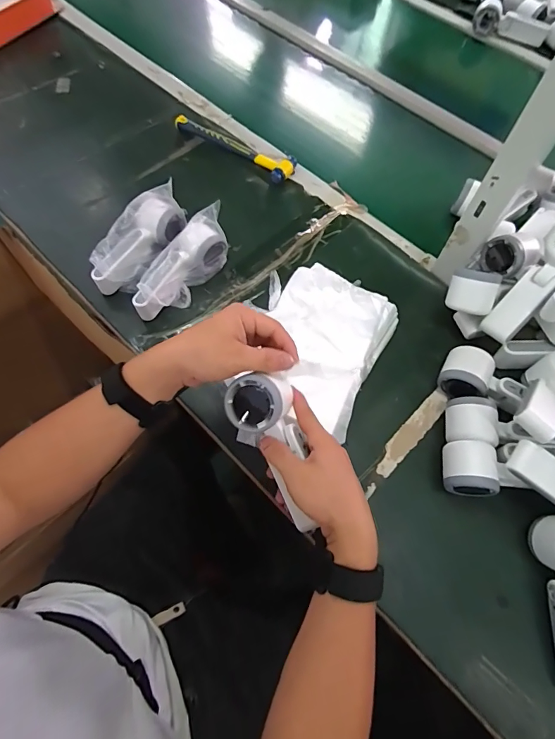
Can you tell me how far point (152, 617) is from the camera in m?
0.553

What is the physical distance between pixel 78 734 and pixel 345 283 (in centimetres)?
53.2

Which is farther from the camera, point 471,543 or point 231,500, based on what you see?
point 231,500

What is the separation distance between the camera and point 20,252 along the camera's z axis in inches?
30.74

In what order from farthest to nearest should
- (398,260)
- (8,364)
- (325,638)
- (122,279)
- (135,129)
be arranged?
(8,364) > (135,129) > (398,260) > (122,279) > (325,638)

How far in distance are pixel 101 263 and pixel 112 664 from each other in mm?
485

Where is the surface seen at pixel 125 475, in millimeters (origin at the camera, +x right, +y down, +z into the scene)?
(-282, 196, 748)

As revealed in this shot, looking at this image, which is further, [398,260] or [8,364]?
[8,364]

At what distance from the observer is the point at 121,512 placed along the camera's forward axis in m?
0.691

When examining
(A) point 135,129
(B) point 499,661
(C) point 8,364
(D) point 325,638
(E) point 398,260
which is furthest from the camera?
(C) point 8,364

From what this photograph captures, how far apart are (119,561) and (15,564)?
0.237 meters

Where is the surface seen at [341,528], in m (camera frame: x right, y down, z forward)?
(0.055, 0.137, 0.346)

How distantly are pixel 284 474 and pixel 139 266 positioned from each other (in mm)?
387

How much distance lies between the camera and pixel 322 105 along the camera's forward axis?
6.705ft

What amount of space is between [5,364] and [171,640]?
811 millimetres

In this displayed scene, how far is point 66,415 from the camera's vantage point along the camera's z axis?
1.262 feet

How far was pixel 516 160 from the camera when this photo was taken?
1.450ft

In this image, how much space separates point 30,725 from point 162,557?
14.39 inches

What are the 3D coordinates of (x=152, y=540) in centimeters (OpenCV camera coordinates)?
(-20.4, 27.9, 65.8)

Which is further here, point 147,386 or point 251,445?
point 251,445

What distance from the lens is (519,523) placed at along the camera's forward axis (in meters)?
0.479

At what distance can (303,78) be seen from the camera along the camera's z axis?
1925 mm

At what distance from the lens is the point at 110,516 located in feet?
2.247
